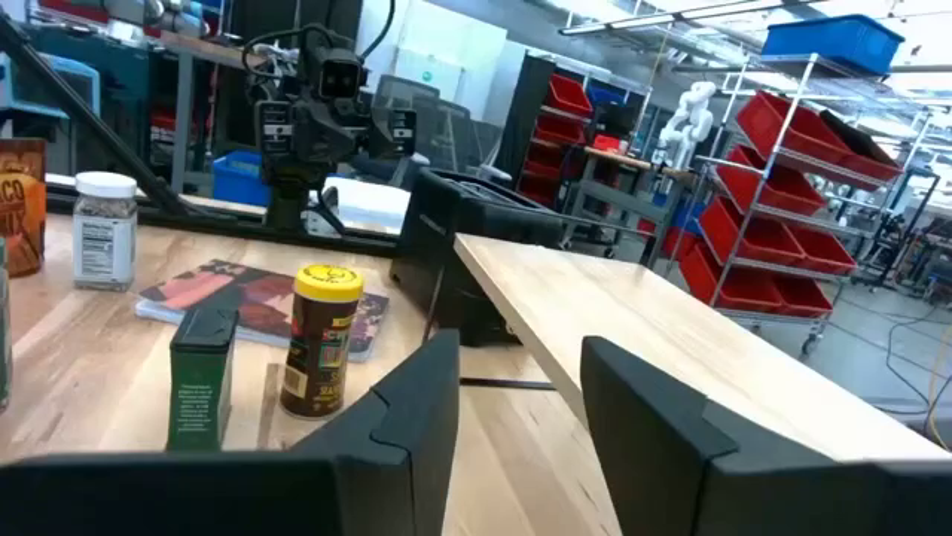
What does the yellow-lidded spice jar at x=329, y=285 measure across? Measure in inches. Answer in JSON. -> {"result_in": 1.5}
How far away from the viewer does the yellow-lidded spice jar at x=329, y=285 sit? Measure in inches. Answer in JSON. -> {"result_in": 13.2}
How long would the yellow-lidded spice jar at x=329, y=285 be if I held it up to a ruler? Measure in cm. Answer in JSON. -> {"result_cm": 11.7}
